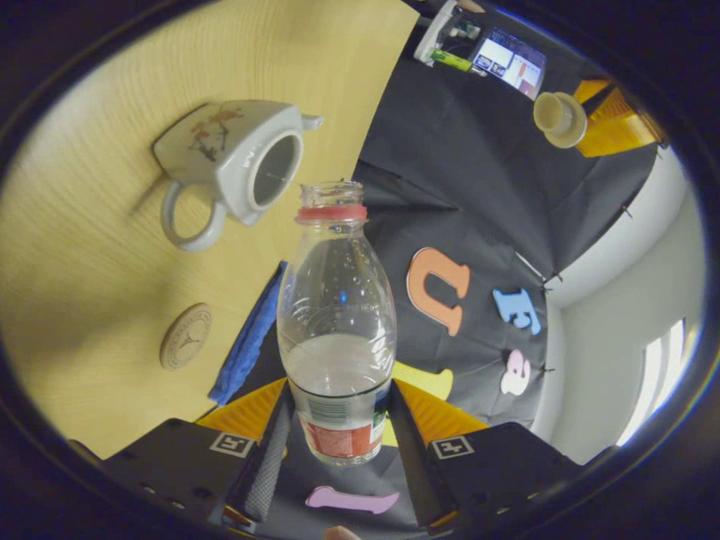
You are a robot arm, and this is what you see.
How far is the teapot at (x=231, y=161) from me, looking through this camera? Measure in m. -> It's 0.094 m away.
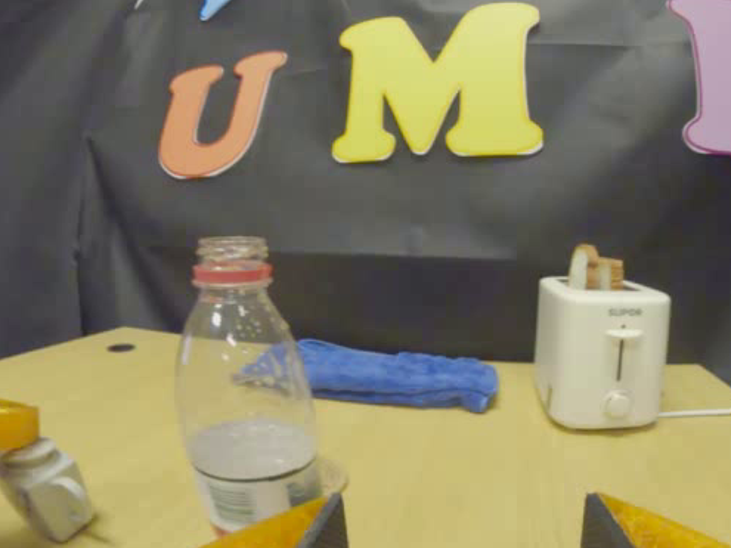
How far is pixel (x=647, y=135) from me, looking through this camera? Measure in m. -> It's 0.604 m away.
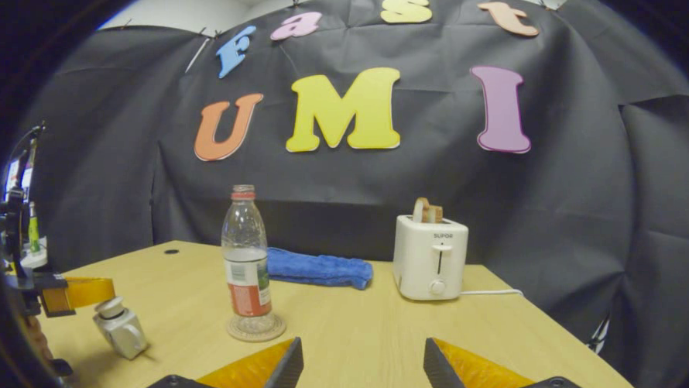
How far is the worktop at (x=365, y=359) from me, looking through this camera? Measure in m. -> It's 0.257 m away.
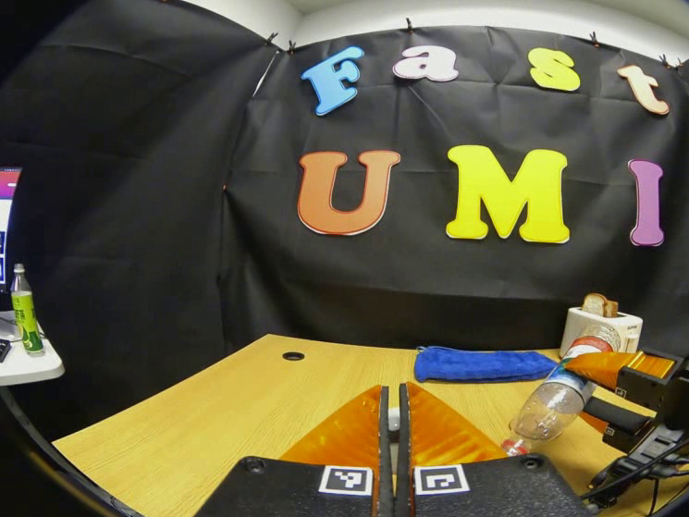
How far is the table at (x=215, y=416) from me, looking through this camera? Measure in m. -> It's 0.354 m away.
